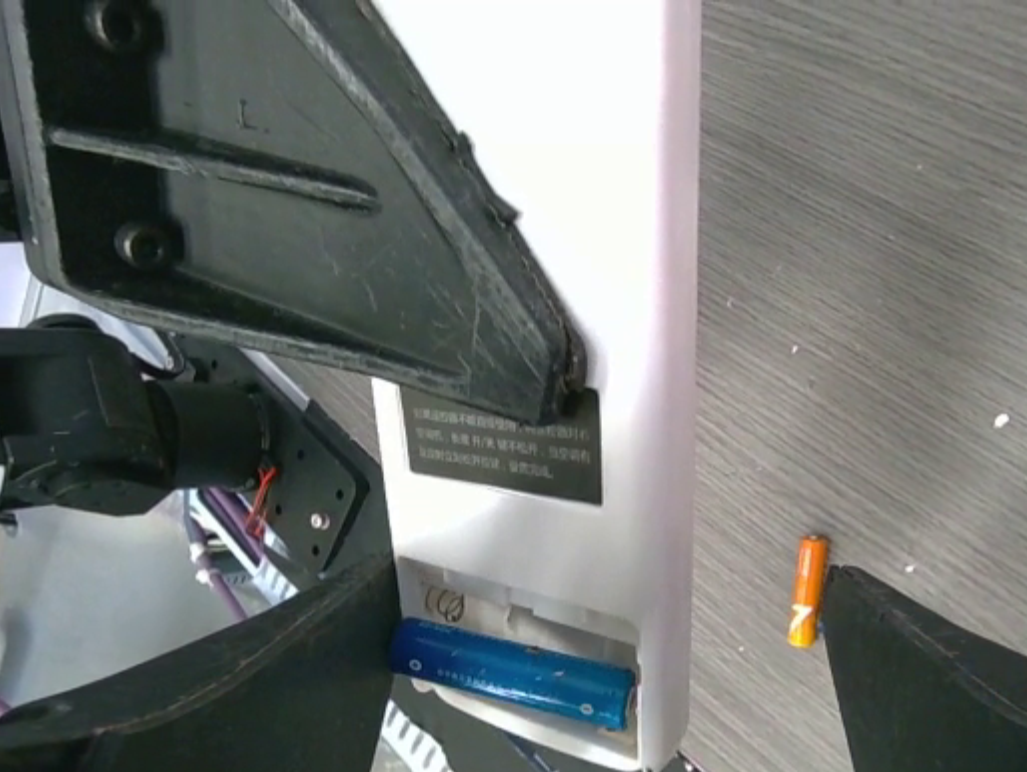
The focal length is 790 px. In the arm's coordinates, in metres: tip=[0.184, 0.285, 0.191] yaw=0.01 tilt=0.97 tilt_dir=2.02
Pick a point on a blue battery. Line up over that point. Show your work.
Blue battery: pixel (564, 685)
Spot straight below the gripper: (611, 573)
Error right in the image ≈ 0.009 m (measured parallel to the ground, though from here the point appears left of the landing spot)
Error up in the image ≈ -0.013 m
Image right, in the arm's axes = (cos(yaw), sin(yaw)) = (cos(0.01), sin(0.01)) = (1.000, 0.010)
Image up, in the arm's axes = (-sin(yaw), cos(yaw)) = (-0.010, 1.000)
Move = error right * image right + error up * image up = 0.009 * (1.000, 0.010) + (-0.013) * (-0.010, 1.000) = (0.009, -0.013) m
New position = tip + move = (0.184, 0.285) + (0.009, -0.013) = (0.193, 0.272) m
Length of the move = sqrt(0.009^2 + (-0.013)^2) = 0.016 m
Lined up already (within 0.02 m)? 0.016 < 0.02, so yes
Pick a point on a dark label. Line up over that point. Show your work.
Dark label: pixel (466, 445)
Spot straight below the gripper: (611, 573)
Error right in the image ≈ -0.003 m
Error up in the image ≈ 0.024 m
Image right, in the arm's axes = (cos(yaw), sin(yaw)) = (cos(0.01), sin(0.01)) = (1.000, 0.010)
Image up, in the arm's axes = (-sin(yaw), cos(yaw)) = (-0.010, 1.000)
Move = error right * image right + error up * image up = -0.003 * (1.000, 0.010) + 0.024 * (-0.010, 1.000) = (-0.003, 0.024) m
New position = tip + move = (0.184, 0.285) + (-0.003, 0.024) = (0.181, 0.309) m
Length of the move = sqrt((-0.003)^2 + 0.024^2) = 0.024 m
Lined up already (within 0.02 m)? 0.024 >= 0.02, so no
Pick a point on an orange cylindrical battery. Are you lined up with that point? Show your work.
Orange cylindrical battery: pixel (812, 559)
Spot straight below the gripper: (611, 573)
Error right in the image ≈ -0.016 m (measured parallel to the ground, though from here the point appears right of the landing spot)
Error up in the image ≈ -0.016 m
Image right, in the arm's axes = (cos(yaw), sin(yaw)) = (cos(0.01), sin(0.01)) = (1.000, 0.010)
Image up, in the arm's axes = (-sin(yaw), cos(yaw)) = (-0.010, 1.000)
Move = error right * image right + error up * image up = -0.016 * (1.000, 0.010) + (-0.016) * (-0.010, 1.000) = (-0.016, -0.016) m
New position = tip + move = (0.184, 0.285) + (-0.016, -0.016) = (0.168, 0.269) m
Length of the move = sqrt((-0.016)^2 + (-0.016)^2) = 0.023 m
Lined up (within 0.02 m)? 0.023 >= 0.02, so no
